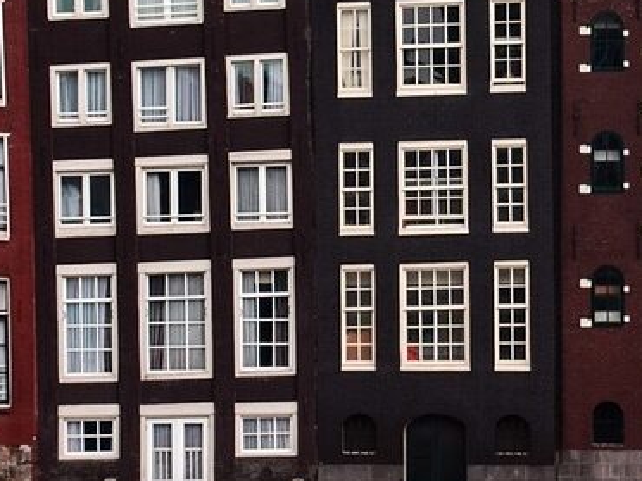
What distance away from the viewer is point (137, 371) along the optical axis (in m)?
63.2

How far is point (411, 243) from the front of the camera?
62.2m

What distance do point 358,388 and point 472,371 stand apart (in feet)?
8.95

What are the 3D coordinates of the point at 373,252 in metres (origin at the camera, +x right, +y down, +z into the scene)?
(1.24, 0.29, 62.37)

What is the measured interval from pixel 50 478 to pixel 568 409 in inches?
494

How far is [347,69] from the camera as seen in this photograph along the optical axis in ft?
205

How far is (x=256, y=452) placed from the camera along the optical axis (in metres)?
62.5

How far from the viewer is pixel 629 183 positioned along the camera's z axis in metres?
61.5

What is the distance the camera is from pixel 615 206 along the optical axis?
202ft

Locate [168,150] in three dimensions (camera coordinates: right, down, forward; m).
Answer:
(-3.71, -2.19, 63.47)

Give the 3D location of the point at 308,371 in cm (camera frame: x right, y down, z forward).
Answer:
(-31, 312, 6233)

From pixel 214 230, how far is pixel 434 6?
7.50 m

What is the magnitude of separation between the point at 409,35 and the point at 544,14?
318 cm

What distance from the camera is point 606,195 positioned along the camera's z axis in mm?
61639

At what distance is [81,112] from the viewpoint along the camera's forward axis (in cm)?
6375

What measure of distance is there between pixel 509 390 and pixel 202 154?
9.33 m

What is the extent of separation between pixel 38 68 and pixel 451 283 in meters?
11.4

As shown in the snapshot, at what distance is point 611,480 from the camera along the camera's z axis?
61.3 m
